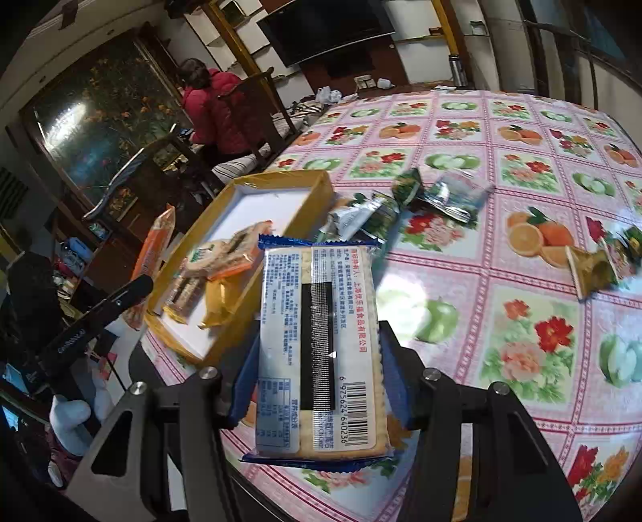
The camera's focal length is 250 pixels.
depth from camera for the surface at <309, 444>
Use cm. Leave out the unit. 7.8
When you look at this picture and think about how far things are from the camera, which would you say is nearer, the surface at <406, 286> or the surface at <298, 218>? surface at <406, 286>
At what distance from the camera does the surface at <401, 235> appear (cm)? Leave out the unit. 26.5
Which would the camera see as farther away: the surface at <432, 133> or the surface at <187, 351>? surface at <432, 133>
From this vantage point, how far off is the surface at <183, 310> (cm)? Leave out the unit. 32.3
Please compute the straight-line distance between the surface at <187, 351> and the surface at <432, 133>. Use cm. Leave out the unit. 52.4
